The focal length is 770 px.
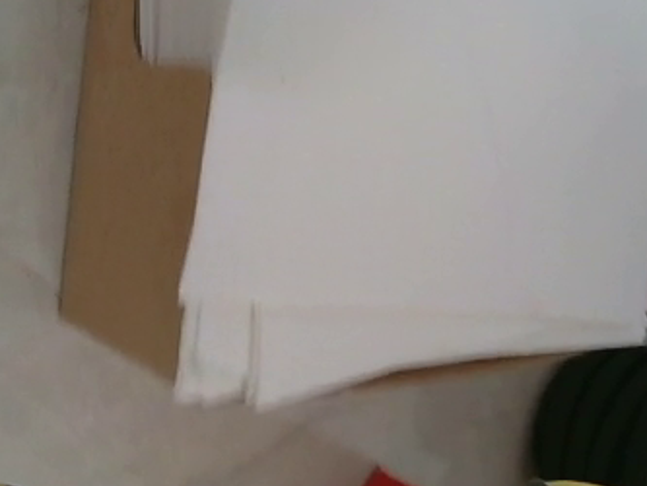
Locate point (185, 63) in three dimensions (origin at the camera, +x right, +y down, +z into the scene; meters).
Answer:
(-0.025, -0.033, 0.137)

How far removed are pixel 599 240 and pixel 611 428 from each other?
0.413 feet

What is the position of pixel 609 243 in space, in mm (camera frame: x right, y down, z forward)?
(89, 0, 244)

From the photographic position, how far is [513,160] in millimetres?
197

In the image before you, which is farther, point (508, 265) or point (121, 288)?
point (508, 265)

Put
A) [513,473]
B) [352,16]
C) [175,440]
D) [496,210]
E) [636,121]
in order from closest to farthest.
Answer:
[352,16]
[496,210]
[175,440]
[636,121]
[513,473]

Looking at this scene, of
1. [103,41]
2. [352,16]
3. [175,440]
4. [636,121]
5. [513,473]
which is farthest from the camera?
[513,473]

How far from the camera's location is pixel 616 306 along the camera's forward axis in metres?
0.257

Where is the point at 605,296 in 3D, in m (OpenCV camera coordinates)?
(0.089, 0.017, 0.249)

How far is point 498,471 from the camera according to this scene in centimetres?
34.9

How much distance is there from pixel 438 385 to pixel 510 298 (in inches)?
4.04

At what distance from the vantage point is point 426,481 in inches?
12.25

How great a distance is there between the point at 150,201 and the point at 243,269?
0.080ft

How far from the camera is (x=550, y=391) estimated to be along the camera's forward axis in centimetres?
35.8

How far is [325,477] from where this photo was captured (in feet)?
0.873

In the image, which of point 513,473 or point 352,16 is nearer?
point 352,16

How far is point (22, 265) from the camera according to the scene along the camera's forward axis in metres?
0.174

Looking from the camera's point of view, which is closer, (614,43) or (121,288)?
(121,288)

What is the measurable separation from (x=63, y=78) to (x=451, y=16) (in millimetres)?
89

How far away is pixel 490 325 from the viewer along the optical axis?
208 mm

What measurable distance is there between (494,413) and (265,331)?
0.218 metres

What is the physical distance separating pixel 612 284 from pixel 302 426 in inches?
4.35

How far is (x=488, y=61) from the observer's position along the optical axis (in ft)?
0.593
